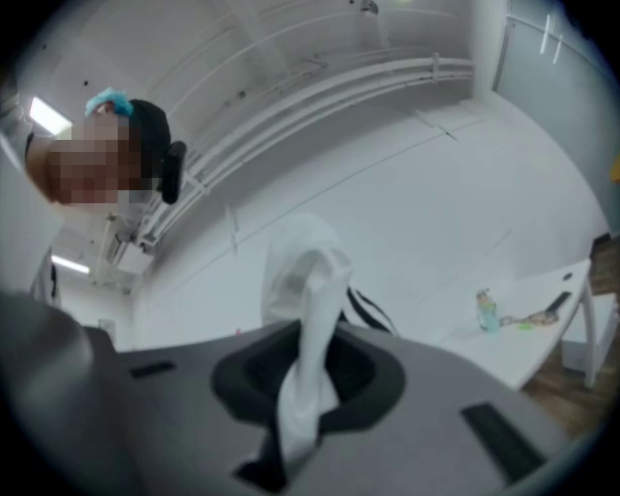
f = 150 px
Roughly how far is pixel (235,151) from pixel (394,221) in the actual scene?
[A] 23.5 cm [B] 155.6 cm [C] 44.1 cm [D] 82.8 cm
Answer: [B]
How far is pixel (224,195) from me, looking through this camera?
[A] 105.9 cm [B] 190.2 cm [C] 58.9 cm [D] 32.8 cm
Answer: [B]
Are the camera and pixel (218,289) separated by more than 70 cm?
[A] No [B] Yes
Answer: [B]
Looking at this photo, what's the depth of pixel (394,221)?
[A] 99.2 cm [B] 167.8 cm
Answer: [A]
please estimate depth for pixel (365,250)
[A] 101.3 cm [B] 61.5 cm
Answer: [A]
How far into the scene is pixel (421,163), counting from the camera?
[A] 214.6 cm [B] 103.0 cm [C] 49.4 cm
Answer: [B]
